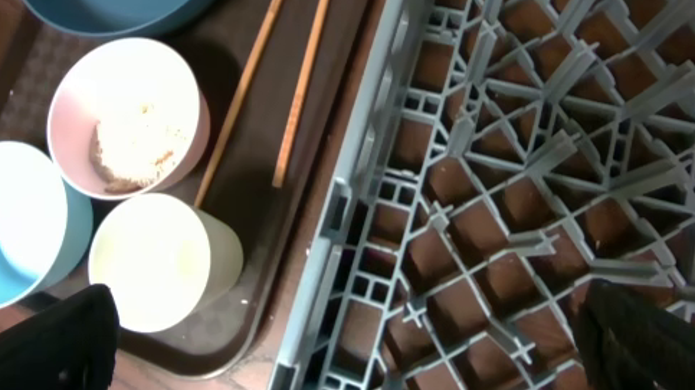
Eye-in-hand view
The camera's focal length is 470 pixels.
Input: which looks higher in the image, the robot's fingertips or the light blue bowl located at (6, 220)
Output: The light blue bowl located at (6, 220).
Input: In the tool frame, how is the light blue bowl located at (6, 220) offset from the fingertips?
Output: Left by 27.4 cm, down by 13.7 cm, forward by 24.7 cm.
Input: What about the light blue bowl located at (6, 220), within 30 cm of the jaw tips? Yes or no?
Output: No.
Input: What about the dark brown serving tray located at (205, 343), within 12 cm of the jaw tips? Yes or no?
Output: No.
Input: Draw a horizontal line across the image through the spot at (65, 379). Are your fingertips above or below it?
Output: Above.
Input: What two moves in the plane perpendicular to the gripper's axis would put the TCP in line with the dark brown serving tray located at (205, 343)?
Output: Left by 9.8 cm, down by 19.2 cm.
